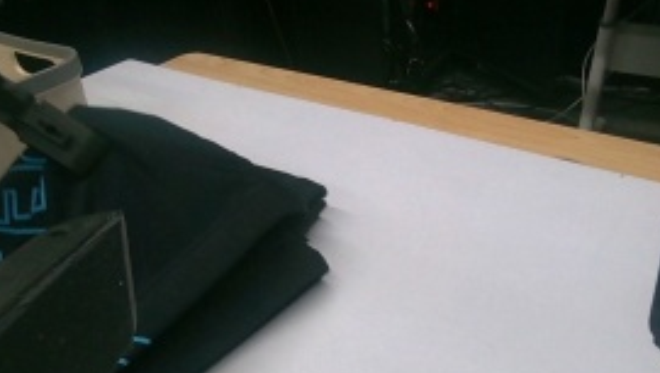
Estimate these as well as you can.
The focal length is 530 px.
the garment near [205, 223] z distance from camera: 32 cm
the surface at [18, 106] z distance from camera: 26 cm
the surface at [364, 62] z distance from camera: 193 cm
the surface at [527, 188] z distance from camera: 40 cm
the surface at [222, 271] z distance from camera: 31 cm
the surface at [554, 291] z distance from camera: 31 cm
